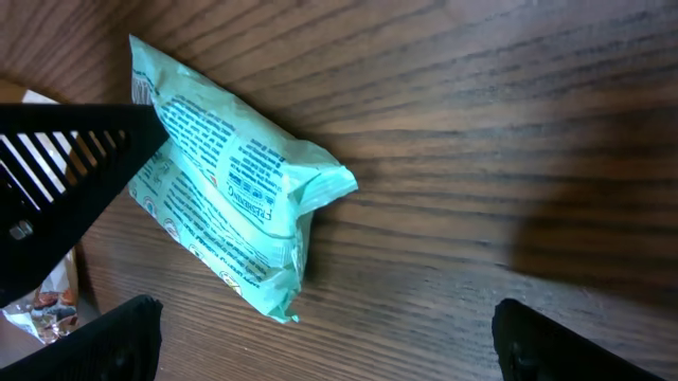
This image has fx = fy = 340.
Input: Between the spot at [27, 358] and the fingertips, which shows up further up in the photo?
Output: The fingertips are further up in the photo.
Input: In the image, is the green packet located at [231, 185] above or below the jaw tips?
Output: The green packet located at [231, 185] appears above the jaw tips in the image.
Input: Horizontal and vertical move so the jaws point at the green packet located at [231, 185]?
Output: Slide 3.7 cm to the left and 2.2 cm up.
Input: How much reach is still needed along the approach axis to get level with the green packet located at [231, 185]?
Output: 3.8 cm or so.
